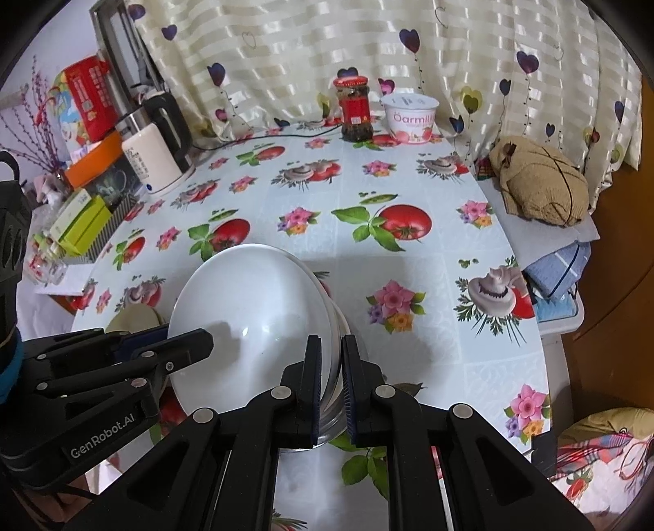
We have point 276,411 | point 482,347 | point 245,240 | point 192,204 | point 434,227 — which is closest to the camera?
point 276,411

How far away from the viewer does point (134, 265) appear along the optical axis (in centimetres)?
36.0

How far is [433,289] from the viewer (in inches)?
9.45

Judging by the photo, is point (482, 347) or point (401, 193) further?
point (401, 193)

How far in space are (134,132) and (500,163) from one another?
0.875 meters

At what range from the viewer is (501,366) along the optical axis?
180 mm

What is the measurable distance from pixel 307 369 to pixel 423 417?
0.047 metres

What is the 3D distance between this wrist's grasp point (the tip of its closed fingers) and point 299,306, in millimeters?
36

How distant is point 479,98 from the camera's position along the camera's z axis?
40.0 centimetres

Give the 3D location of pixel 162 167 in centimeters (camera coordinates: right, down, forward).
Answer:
(-38.1, -25.6, 45.2)

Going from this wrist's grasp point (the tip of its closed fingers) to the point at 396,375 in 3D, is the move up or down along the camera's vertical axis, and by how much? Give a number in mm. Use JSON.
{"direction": "down", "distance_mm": 48}

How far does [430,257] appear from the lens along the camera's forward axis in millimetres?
262

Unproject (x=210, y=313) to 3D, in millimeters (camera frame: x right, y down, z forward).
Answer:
(-77, 24, 153)

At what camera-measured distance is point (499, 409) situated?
15.9 centimetres

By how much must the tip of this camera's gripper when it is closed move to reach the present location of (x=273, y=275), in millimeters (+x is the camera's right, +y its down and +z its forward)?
(-33, -38, 22)

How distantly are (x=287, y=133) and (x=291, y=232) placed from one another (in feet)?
1.216

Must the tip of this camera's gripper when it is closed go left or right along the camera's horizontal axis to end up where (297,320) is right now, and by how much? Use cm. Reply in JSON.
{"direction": "left", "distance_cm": 2.0}

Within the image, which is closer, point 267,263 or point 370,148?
point 267,263

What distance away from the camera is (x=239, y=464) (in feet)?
0.154

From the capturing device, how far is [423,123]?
1.241 ft

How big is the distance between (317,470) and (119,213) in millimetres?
711

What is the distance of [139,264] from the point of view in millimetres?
358

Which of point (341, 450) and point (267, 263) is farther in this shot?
point (341, 450)

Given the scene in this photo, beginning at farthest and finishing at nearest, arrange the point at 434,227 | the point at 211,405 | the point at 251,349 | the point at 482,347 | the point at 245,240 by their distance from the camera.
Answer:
the point at 245,240 → the point at 434,227 → the point at 482,347 → the point at 251,349 → the point at 211,405

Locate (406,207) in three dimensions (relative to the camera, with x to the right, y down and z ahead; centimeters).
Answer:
(10.7, -9.4, 31.5)

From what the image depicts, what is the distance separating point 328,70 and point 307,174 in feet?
0.925

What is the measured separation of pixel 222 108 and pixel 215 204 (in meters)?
0.355
